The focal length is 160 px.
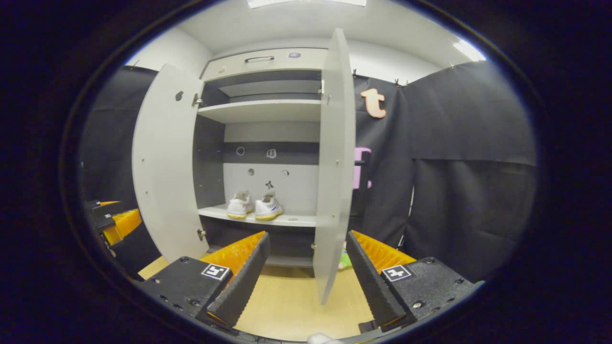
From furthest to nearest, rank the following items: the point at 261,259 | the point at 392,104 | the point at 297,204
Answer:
the point at 392,104, the point at 297,204, the point at 261,259

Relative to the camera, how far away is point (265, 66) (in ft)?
1.33

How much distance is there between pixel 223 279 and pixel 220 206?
685 millimetres

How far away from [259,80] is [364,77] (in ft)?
2.99

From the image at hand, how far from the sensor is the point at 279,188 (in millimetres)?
753

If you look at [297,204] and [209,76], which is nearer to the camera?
[209,76]

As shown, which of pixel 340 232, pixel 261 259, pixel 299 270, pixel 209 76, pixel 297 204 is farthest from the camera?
pixel 297 204

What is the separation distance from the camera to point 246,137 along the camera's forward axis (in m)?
0.71

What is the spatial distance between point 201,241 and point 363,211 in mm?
1026

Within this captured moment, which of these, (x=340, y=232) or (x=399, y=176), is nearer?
(x=340, y=232)

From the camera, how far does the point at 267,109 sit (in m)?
0.49

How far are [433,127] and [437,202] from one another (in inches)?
22.52

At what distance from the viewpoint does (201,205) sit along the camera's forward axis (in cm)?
51.3

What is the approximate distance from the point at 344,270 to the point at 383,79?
5.066ft

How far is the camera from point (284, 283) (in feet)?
1.57

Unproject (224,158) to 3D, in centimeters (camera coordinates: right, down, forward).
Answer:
(-44.2, -10.2, 72.1)

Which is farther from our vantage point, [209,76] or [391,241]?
[391,241]

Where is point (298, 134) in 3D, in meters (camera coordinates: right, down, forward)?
(-0.047, -0.227, 0.714)

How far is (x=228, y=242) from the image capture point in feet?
1.88

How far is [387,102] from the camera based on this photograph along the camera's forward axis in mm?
949

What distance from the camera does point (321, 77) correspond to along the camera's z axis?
1.580ft

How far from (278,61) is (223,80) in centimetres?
24.4

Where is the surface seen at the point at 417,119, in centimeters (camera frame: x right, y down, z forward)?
(81.5, -48.0, 85.4)
